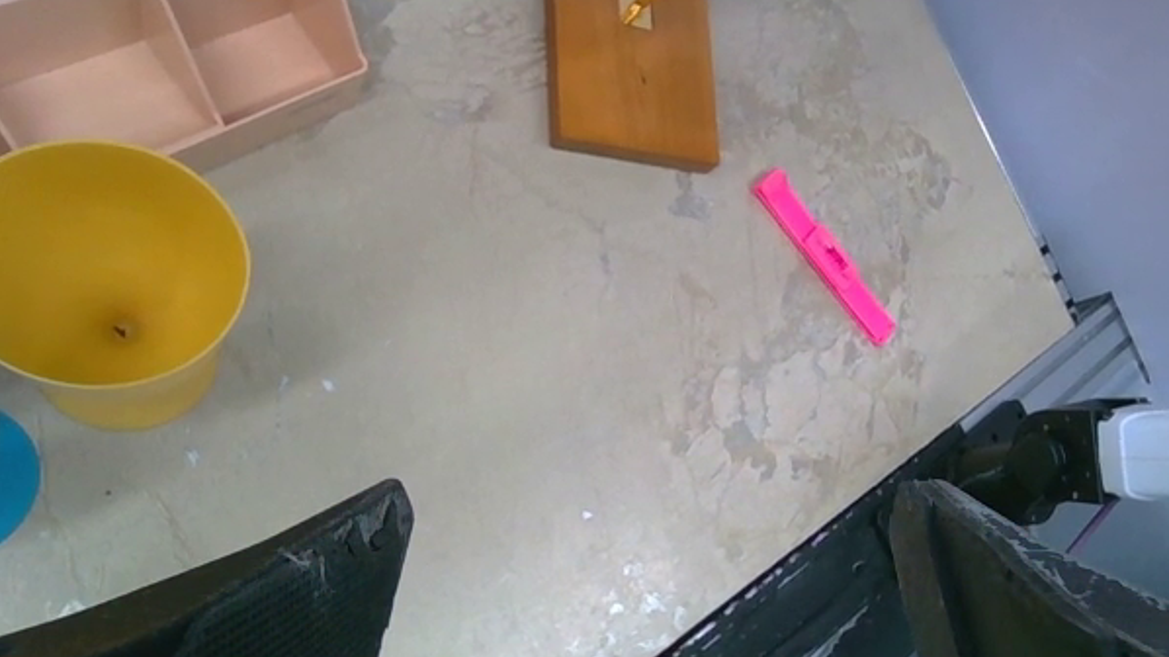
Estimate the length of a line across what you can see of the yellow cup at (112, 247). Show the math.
Real span ~ 9.5 cm
Opposite edges: (20, 374), (177, 160)
Apparent span = sqrt((177 - 20)**2 + (374 - 160)**2) = 265 px
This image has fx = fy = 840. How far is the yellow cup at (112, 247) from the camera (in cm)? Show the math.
Depth = focal length * real span / apparent span = 840 * 9.5 / 265 = 30.1 cm
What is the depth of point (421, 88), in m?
0.510
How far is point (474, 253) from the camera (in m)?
0.507
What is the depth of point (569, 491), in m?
0.508
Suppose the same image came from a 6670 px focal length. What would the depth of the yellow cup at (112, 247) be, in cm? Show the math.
Depth = focal length * real span / apparent span = 6670 * 9.5 / 265 = 239.1 cm
